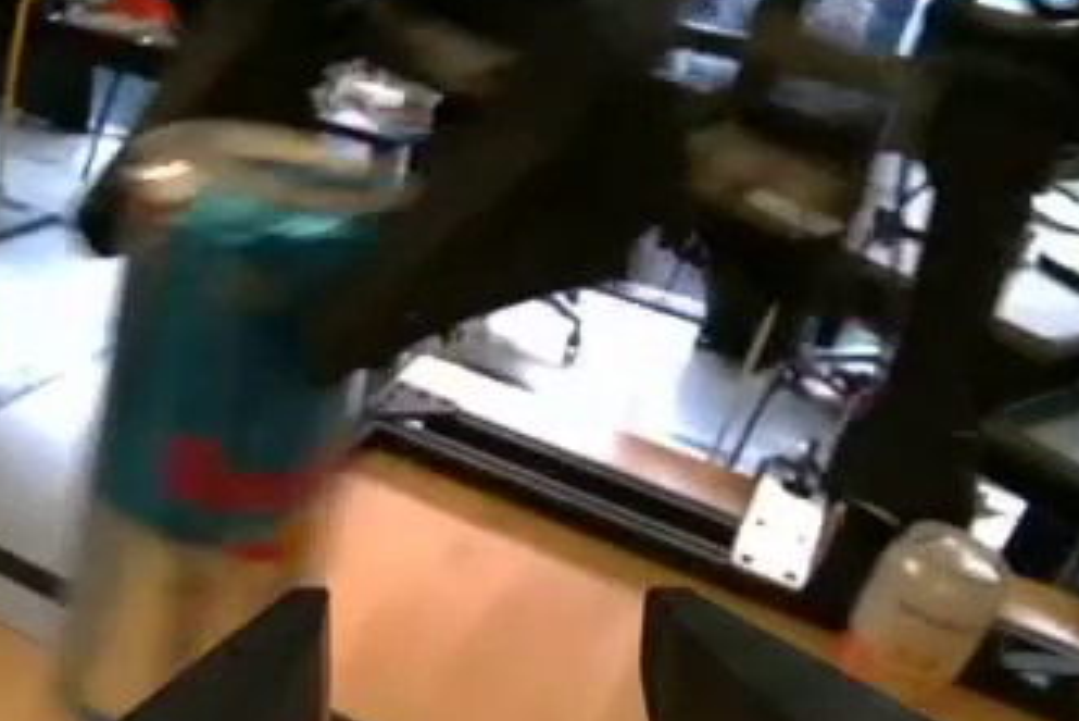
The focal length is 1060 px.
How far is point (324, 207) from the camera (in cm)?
18.4
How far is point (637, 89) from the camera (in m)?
0.183
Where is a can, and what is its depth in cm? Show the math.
Pixel: (252, 207)
Endpoints: (103, 414), (346, 442)
Size in pixels = √((346 − 103)² + (442 − 414)²) = 245 px
Real size ≈ 4.5 cm
Depth = focal length × real size ÷ size in pixels = 1060 × 4.5 ÷ 245 = 19.5 cm
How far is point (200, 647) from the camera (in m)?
0.209
